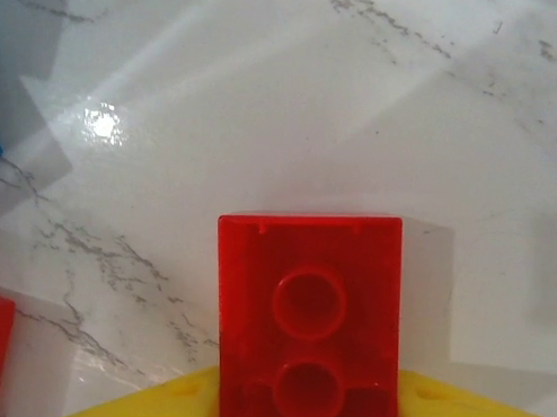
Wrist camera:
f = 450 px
| estimated depth of the spot at pixel (470,276) | 9.4 cm |
| the spot at pixel (498,366) z-depth | 9.3 cm |
| camera-to-spot at pixel (268,87) distance | 9.9 cm |
| depth reading for the spot at pixel (253,100) | 9.9 cm |
| camera-nearest of the spot at pixel (231,68) and the spot at pixel (392,398) | the spot at pixel (392,398) |
| the spot at pixel (555,335) z distance from camera | 9.1 cm |
| d(the spot at pixel (268,87), the spot at pixel (555,335)) | 8.3 cm |
